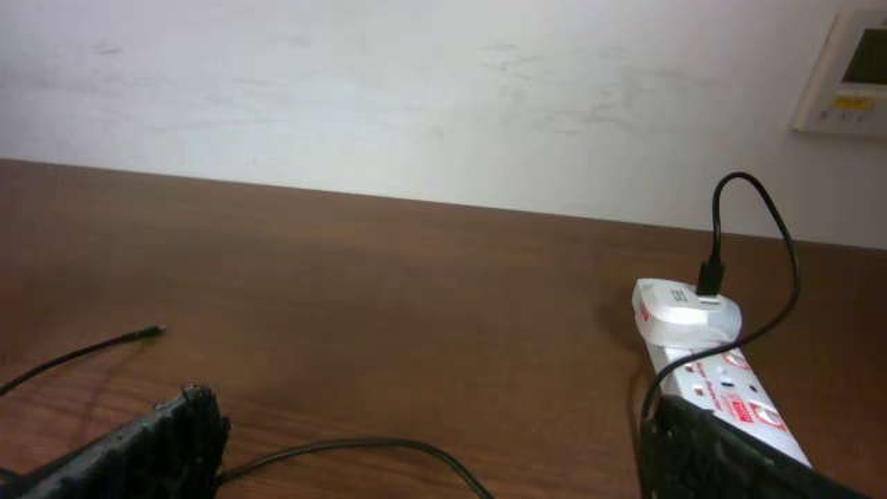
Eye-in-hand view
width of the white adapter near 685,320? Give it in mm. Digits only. 51
